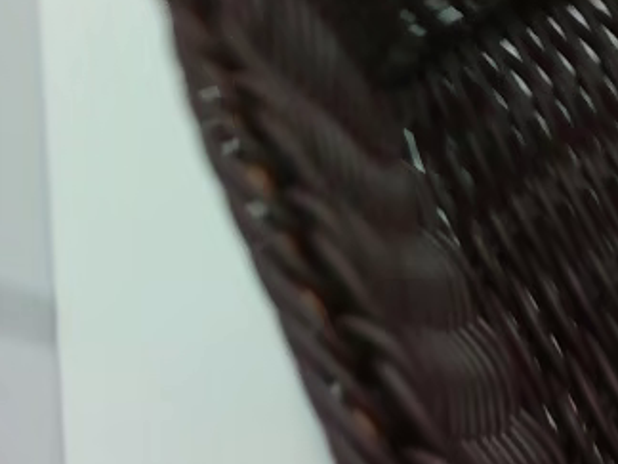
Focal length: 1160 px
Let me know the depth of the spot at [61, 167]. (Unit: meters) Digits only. 0.373
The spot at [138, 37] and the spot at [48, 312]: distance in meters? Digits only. 0.093
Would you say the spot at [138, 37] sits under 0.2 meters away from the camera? No
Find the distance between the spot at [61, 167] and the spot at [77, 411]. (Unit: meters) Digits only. 0.078
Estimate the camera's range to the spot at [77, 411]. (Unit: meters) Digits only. 0.363
